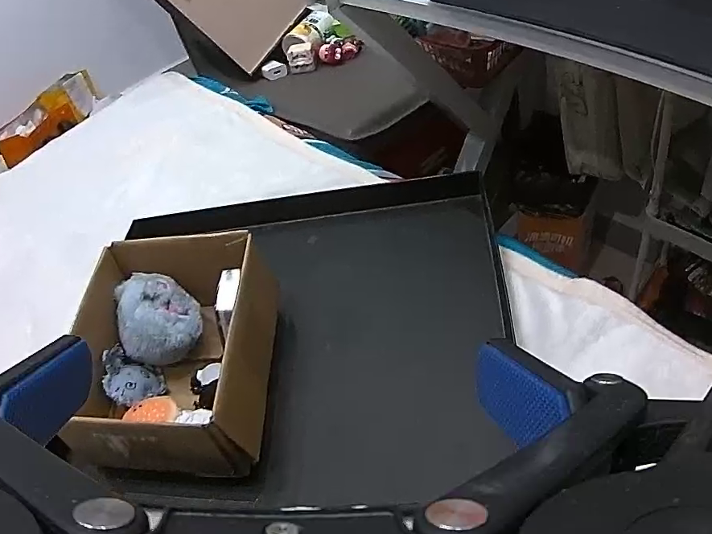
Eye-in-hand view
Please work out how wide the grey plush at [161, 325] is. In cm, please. 7.6 cm
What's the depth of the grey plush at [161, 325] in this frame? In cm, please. 51.4 cm
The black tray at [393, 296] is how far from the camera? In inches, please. 22.0 in
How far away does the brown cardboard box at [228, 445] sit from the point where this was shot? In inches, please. 16.3 in
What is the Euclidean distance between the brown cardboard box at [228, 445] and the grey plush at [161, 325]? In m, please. 0.139 m
